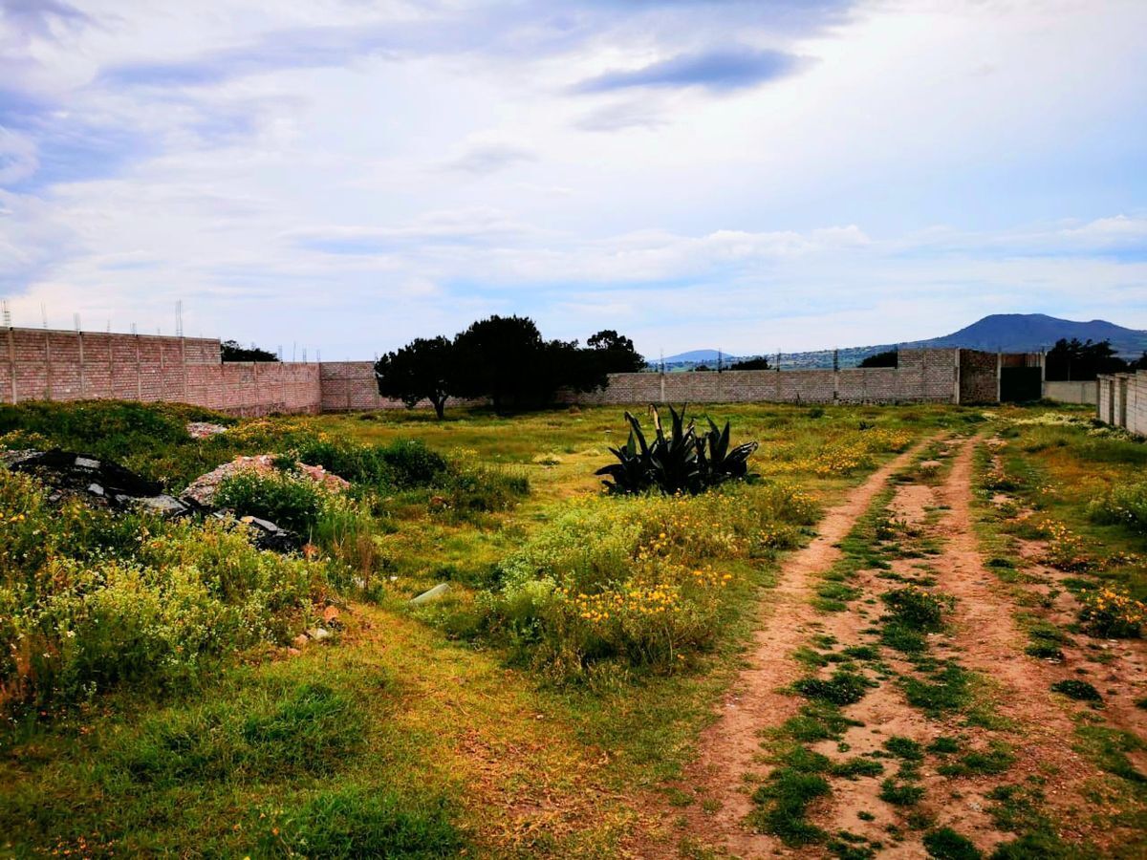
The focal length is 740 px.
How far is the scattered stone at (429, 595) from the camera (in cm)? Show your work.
Opposite edges: (411, 605), (449, 584)
True size ≈ 42.7 cm
Size in pixels = √((449 - 411)² + (605 - 584)²) = 43 px
Depth = focal length · true size / size in pixels = 740 · 42.7 / 43 = 734.8 cm
